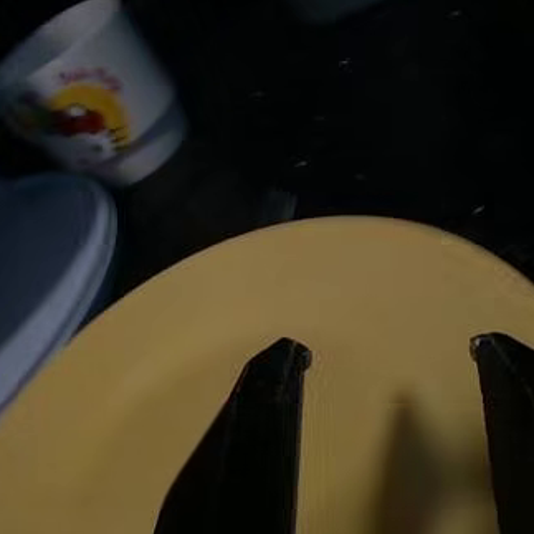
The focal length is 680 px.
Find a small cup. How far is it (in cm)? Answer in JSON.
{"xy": [88, 90], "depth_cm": 34.2}
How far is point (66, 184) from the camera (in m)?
0.379
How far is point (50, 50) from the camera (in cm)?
37.0
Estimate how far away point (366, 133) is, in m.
0.322
